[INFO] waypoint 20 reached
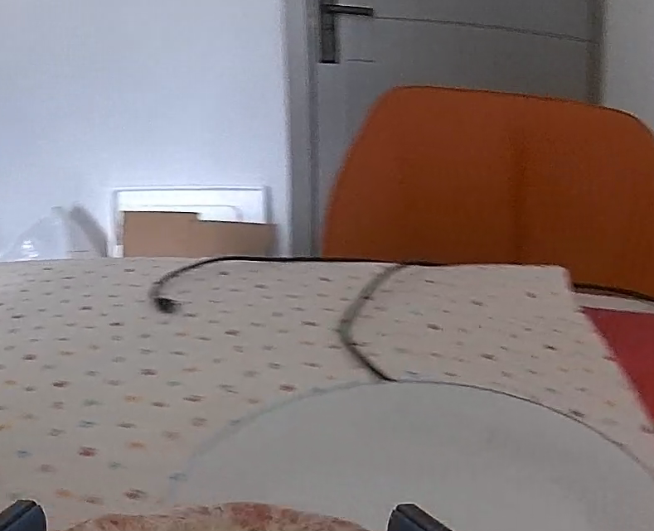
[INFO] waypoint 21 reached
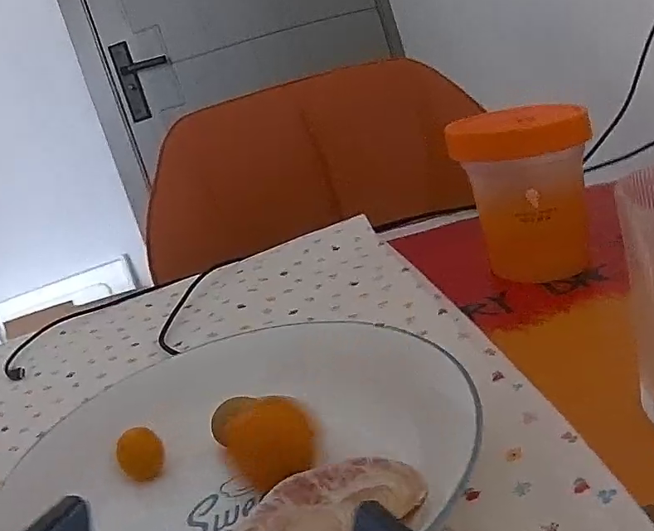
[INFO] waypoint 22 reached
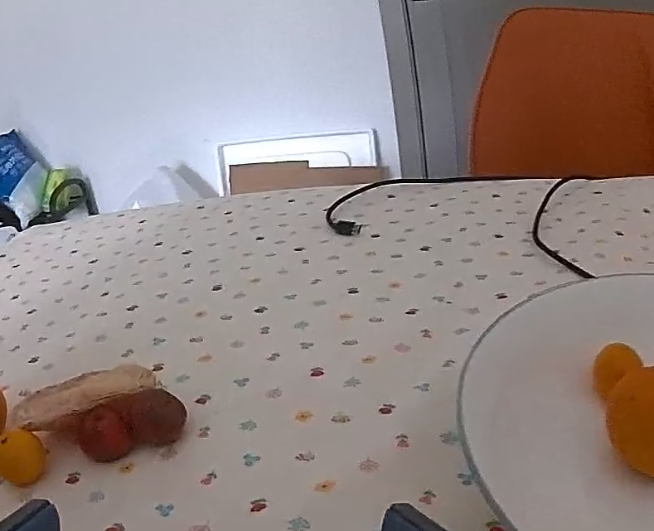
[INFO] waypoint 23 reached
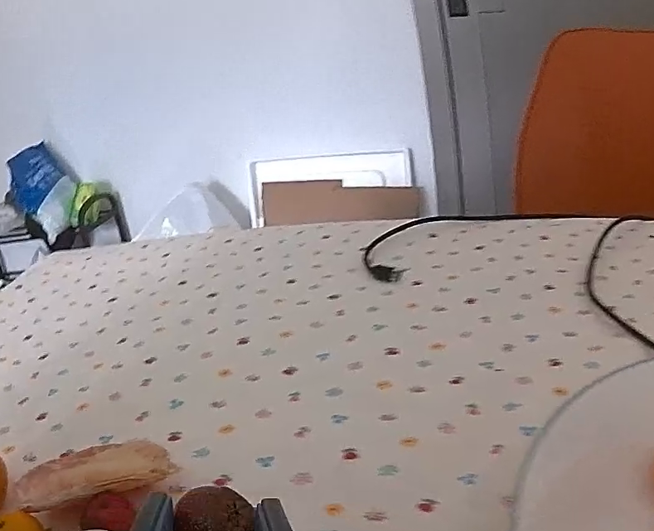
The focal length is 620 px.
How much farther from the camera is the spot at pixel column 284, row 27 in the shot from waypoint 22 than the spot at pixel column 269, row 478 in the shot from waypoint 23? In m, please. 1.400
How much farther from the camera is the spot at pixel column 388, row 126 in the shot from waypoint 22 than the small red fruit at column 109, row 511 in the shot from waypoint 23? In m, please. 1.507
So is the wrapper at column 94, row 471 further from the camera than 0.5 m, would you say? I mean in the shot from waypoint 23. no
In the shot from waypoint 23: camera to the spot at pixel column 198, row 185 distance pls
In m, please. 1.716
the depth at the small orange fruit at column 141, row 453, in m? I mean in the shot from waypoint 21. 0.264
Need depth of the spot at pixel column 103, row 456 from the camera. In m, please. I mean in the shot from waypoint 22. 0.246
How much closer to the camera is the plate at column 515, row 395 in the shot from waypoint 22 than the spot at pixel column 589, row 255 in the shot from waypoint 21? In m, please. 0.199
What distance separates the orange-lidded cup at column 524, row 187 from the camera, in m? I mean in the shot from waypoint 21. 0.379
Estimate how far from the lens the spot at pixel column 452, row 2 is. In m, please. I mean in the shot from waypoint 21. 1.331
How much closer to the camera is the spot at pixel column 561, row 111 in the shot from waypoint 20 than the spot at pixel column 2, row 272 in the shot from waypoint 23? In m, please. 1.389
